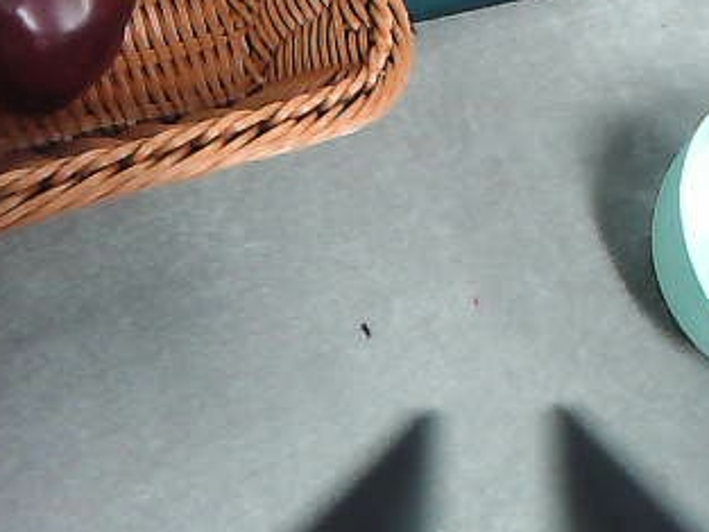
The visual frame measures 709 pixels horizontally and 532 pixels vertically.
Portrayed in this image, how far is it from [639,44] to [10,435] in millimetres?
286

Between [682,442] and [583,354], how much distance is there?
0.051 metres

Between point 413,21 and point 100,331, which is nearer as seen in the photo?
point 100,331

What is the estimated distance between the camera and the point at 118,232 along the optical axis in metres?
0.343

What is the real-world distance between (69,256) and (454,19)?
173 millimetres

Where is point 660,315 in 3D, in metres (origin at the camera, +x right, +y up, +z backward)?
(0.119, -0.020, -0.394)

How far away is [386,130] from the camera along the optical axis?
0.381m

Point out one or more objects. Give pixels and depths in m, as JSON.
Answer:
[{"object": "brown wicker basket", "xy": [282, 32], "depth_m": 0.353}]

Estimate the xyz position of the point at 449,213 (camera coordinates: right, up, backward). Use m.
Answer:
(0.035, 0.019, -0.379)

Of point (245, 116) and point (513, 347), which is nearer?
point (245, 116)

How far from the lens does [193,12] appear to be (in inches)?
14.25

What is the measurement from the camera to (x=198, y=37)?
0.360m

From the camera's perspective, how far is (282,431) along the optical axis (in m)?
0.340

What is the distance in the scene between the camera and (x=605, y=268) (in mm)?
393

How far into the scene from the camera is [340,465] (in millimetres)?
342

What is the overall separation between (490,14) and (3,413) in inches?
9.08

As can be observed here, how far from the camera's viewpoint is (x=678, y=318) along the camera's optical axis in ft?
1.219

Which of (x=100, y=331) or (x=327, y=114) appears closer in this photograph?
(x=327, y=114)
